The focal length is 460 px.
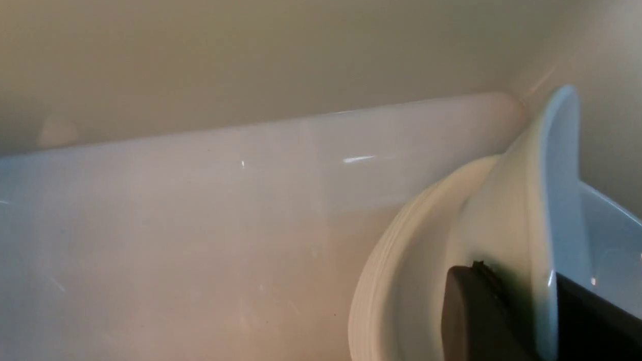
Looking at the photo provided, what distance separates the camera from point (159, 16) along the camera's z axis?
0.174 m

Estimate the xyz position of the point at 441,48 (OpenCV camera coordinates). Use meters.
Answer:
(0.059, -0.065, 0.228)

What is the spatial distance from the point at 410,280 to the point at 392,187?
3.81 inches

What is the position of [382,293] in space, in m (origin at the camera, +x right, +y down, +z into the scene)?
(0.024, 0.044, 0.180)

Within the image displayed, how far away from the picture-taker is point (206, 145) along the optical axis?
0.267m

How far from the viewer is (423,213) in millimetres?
191

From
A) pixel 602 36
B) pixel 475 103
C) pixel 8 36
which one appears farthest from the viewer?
pixel 475 103

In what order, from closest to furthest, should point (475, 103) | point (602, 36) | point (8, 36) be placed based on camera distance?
point (8, 36)
point (602, 36)
point (475, 103)

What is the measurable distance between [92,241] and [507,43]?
0.797 feet

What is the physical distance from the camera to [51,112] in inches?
8.74

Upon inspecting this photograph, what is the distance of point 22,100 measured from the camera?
0.686ft

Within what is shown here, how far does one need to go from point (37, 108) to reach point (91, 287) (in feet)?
0.314

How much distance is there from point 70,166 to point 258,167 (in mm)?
103

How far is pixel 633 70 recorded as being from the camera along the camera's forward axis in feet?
0.688

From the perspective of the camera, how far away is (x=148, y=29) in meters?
0.179

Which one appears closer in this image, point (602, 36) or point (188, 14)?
point (188, 14)

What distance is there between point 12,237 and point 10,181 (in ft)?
0.101

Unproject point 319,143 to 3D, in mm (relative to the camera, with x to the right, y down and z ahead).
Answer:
(-1, -22, 276)

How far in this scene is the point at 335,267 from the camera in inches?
10.13

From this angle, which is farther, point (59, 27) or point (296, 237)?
point (296, 237)

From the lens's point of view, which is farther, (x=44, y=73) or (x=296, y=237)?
(x=296, y=237)

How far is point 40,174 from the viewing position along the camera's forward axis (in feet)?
0.844

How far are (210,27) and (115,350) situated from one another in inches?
6.68
